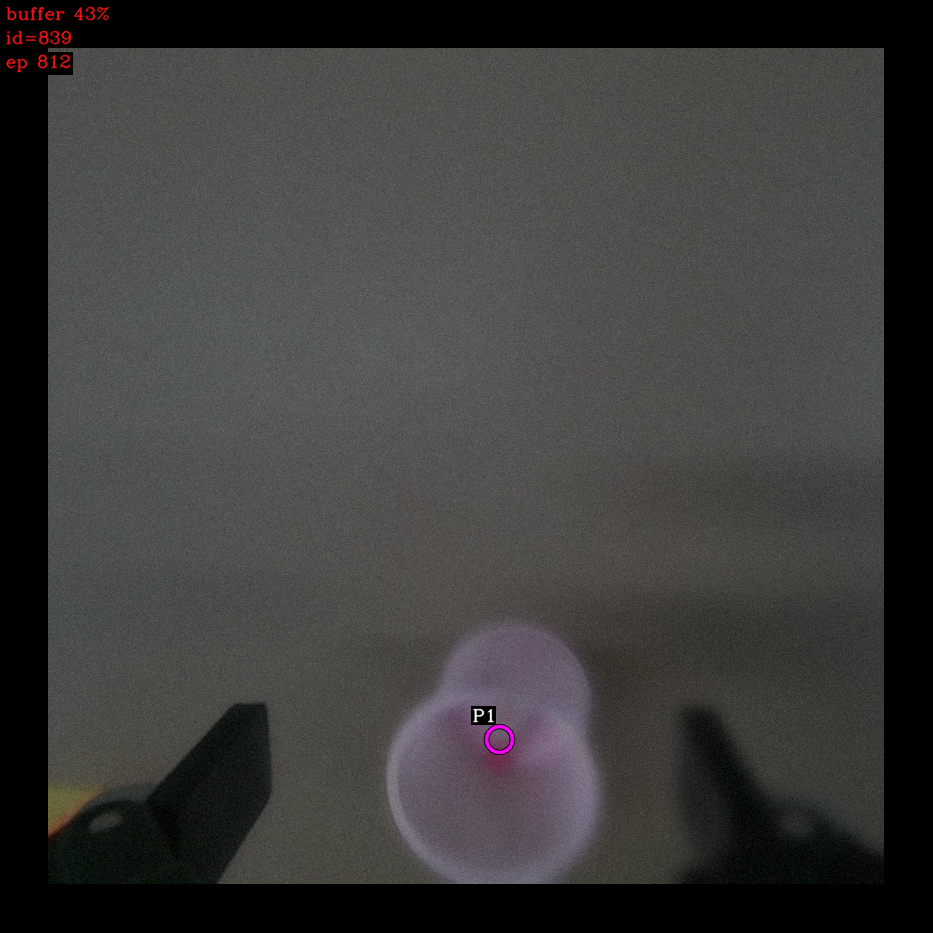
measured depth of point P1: 0.382 metres.
